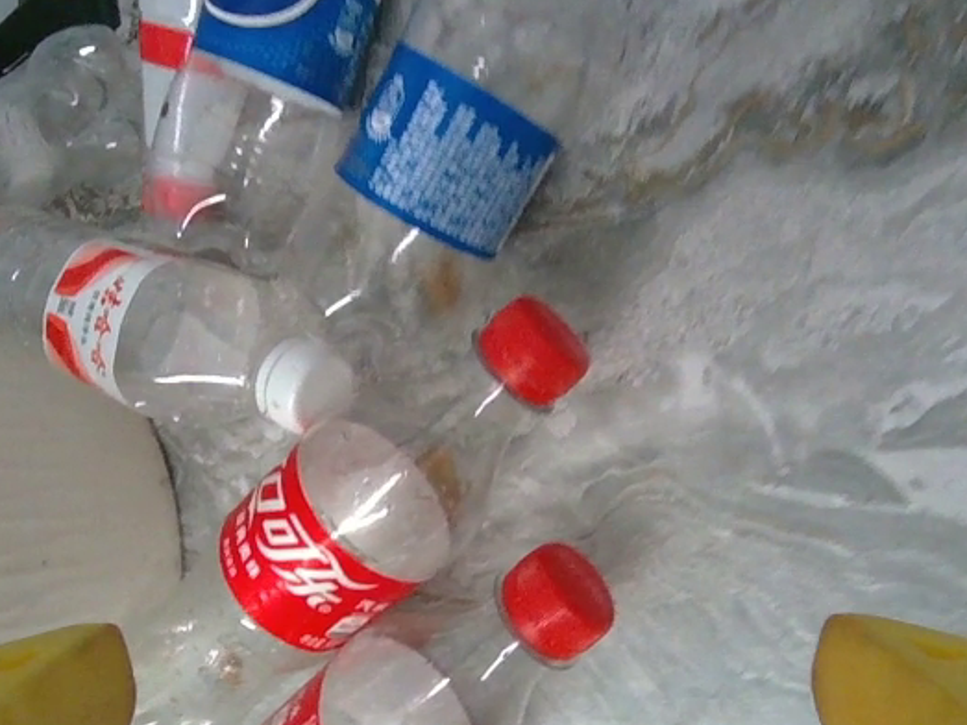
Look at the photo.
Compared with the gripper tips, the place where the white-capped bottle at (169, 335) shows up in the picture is higher.
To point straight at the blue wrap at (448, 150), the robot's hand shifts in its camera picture up.
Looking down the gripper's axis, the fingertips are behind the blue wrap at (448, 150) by 13.4cm.
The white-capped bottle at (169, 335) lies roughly 19.1cm from the fingertips.
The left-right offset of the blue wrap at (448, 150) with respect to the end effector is 0.5cm left.
